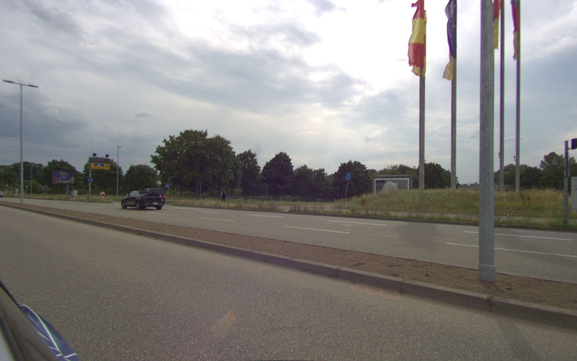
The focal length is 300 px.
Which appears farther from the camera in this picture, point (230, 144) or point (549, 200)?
point (230, 144)

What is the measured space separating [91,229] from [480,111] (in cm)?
1261

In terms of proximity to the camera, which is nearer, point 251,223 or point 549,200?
point 251,223

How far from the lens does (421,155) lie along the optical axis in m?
28.5

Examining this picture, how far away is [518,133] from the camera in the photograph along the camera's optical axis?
26530 mm

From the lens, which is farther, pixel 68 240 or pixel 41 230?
pixel 41 230

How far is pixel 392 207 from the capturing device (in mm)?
21343

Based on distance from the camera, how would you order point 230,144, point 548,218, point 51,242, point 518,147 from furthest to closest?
point 230,144 > point 518,147 > point 548,218 > point 51,242

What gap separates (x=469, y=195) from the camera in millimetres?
23999

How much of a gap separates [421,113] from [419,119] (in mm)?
597

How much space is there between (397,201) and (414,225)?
12140 mm

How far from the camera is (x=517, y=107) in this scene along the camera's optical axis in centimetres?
2658

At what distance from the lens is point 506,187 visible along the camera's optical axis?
24239 millimetres

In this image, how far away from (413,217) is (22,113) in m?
32.0

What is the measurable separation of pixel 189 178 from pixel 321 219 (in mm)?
35970

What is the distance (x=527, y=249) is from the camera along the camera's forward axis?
7451 millimetres

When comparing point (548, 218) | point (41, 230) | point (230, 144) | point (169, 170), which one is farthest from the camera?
point (230, 144)

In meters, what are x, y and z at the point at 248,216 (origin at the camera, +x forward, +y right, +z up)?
(19.25, -2.27, -2.32)

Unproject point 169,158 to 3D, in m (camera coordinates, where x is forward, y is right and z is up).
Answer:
(48.75, -18.65, 3.36)

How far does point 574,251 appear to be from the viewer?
7.19 m

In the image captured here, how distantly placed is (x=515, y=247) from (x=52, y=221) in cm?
1888

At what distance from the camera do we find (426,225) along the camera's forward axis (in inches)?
556

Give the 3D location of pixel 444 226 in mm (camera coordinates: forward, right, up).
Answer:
(13508, 7225, -2077)
